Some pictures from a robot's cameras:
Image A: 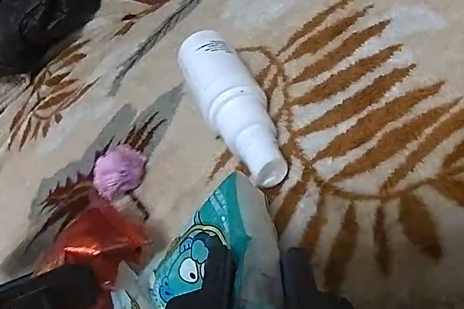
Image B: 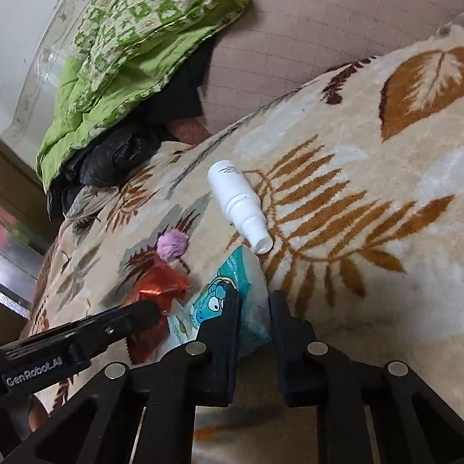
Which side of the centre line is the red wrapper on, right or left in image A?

left

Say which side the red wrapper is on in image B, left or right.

left

